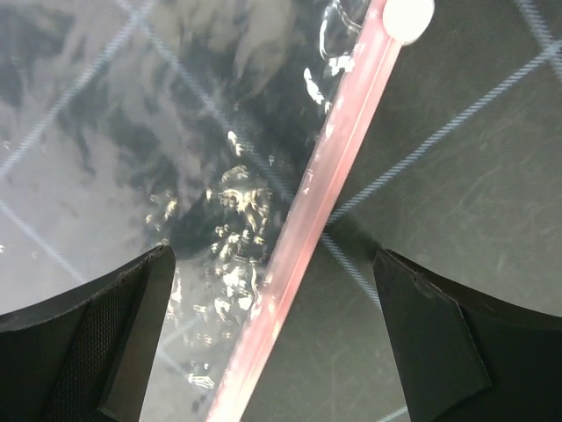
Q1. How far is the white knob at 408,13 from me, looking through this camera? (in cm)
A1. around 11.9 cm

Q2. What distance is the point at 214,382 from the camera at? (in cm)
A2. around 18.1 cm

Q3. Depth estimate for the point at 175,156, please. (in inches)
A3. around 5.7 in

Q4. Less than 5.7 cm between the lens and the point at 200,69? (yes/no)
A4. no

